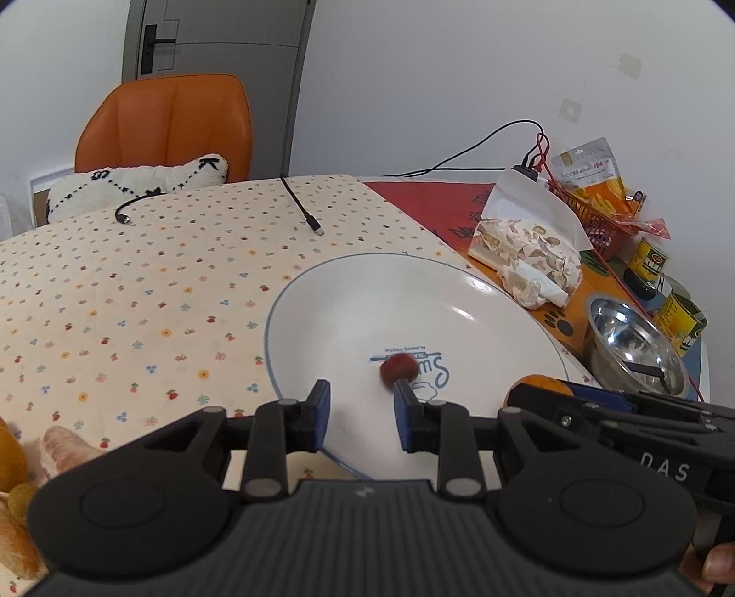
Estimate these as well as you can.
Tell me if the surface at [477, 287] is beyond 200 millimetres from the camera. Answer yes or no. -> Yes
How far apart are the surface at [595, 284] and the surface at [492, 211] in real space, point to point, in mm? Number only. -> 239
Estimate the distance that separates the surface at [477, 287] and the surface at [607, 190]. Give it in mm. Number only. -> 536
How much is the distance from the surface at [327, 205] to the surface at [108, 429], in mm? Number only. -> 376
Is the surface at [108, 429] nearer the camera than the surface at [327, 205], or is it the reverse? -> surface at [108, 429]
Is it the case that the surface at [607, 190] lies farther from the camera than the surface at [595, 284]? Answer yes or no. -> Yes
